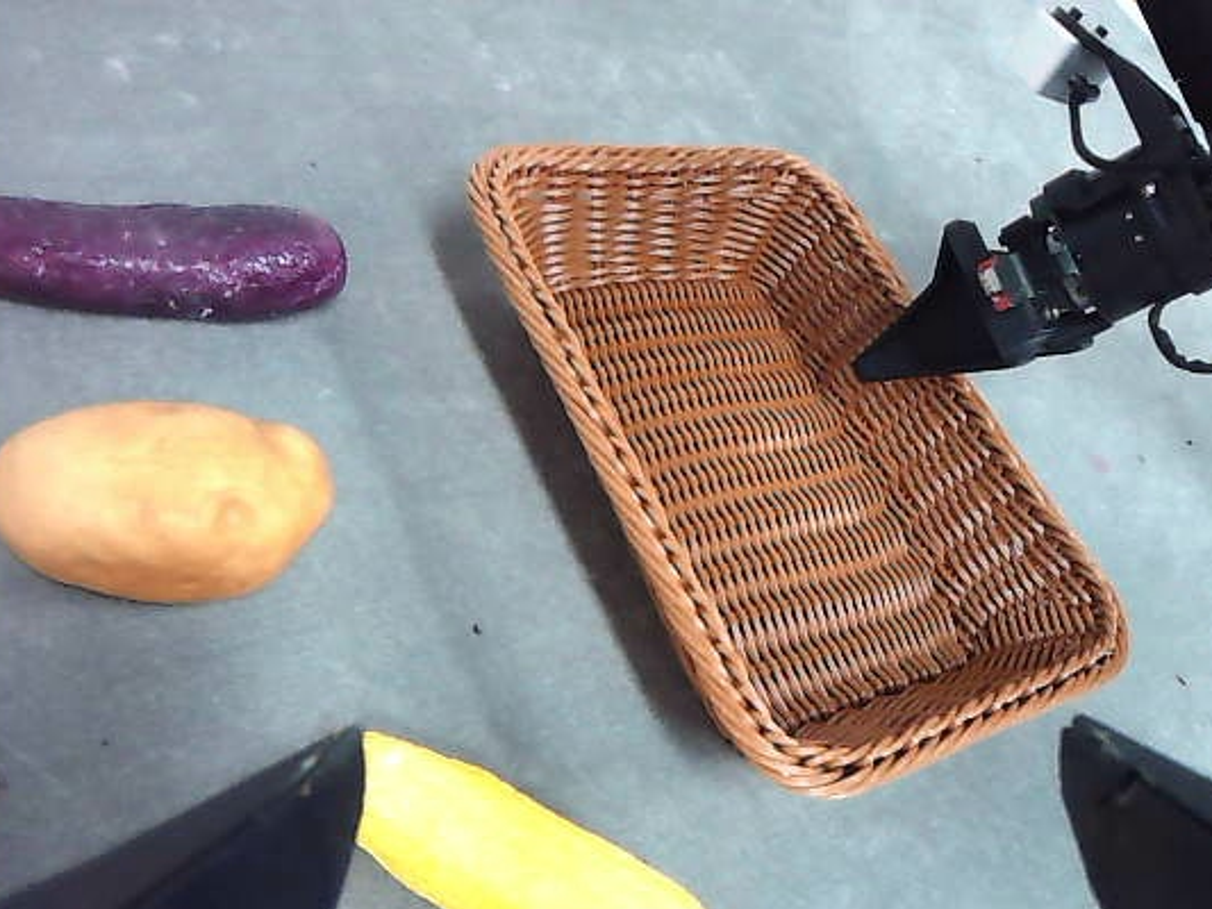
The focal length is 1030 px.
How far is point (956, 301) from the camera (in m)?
0.431
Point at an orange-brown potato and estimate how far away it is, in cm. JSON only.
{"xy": [158, 503], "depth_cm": 29.5}
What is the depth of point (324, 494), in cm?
33.6
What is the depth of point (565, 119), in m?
0.565
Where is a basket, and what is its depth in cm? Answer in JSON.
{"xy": [974, 716], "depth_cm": 36.4}
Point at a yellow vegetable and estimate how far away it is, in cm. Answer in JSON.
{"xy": [544, 889], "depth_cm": 29.5}
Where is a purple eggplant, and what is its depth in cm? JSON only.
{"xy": [158, 255], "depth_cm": 37.1}
